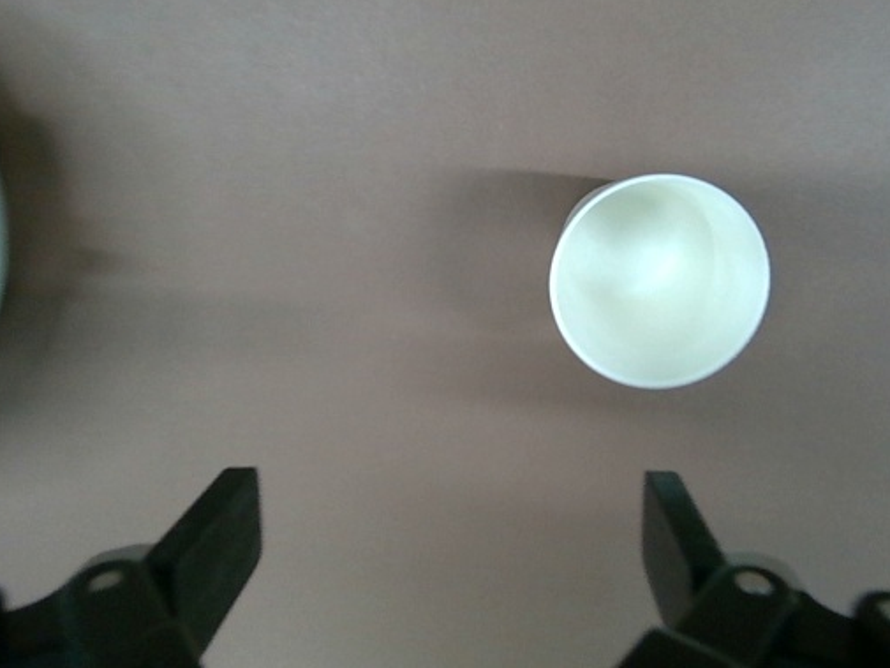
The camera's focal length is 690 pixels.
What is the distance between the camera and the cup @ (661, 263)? about 31.9 cm
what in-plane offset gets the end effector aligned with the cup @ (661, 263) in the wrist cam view right by 8.8 cm, up by 4.3 cm
